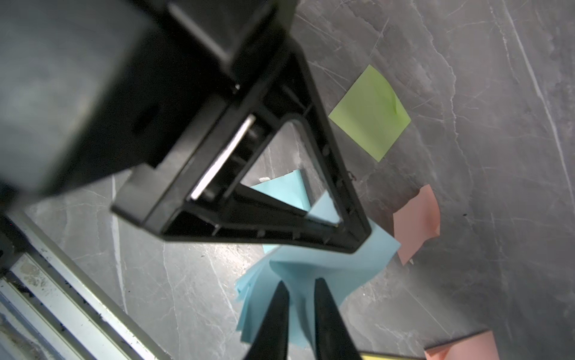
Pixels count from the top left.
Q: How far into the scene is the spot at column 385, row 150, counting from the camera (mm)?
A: 224
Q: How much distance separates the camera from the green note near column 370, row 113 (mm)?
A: 227
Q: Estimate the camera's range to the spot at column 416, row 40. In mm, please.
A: 234
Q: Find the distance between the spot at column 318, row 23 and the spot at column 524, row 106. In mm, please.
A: 254
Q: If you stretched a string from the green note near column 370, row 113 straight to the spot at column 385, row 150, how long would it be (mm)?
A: 42
